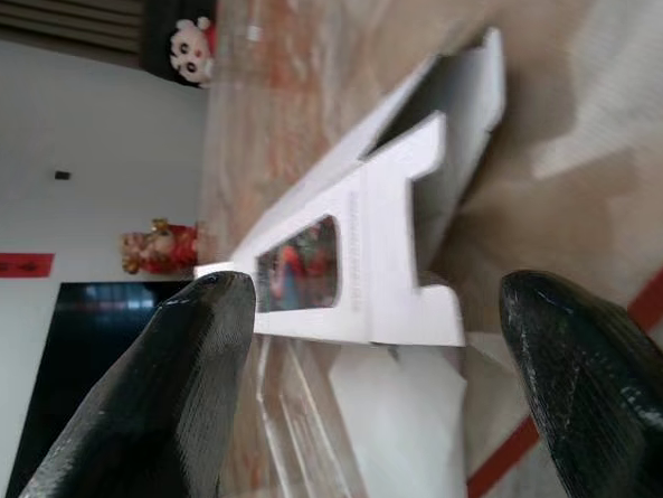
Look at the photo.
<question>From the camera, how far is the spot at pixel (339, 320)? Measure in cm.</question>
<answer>about 16 cm</answer>
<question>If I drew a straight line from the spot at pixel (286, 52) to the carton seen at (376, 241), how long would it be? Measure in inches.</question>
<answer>about 11 in</answer>
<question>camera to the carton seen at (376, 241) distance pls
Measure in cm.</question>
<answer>about 13 cm</answer>
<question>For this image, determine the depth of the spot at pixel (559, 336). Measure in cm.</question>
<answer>about 7 cm</answer>
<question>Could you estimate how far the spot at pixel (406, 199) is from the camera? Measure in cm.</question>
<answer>about 12 cm</answer>
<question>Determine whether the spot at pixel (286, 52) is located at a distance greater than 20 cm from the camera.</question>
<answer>yes</answer>
